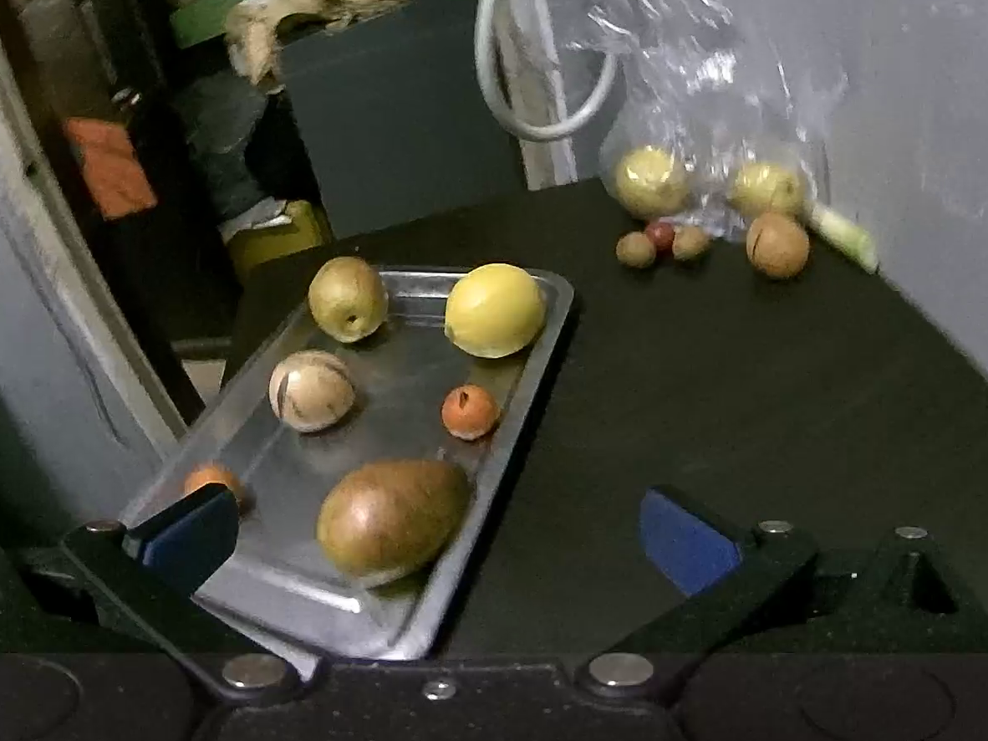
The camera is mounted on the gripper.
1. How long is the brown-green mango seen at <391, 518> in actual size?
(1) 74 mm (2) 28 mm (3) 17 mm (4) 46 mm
(1)
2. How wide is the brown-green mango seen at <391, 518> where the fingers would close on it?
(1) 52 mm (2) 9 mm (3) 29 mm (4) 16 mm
(1)
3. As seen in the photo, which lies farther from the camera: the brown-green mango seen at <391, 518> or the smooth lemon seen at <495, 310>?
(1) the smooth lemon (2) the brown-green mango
(1)
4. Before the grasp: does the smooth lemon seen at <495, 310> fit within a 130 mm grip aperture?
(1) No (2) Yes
(2)
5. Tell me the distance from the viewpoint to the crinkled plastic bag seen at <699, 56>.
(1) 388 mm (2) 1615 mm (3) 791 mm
(1)
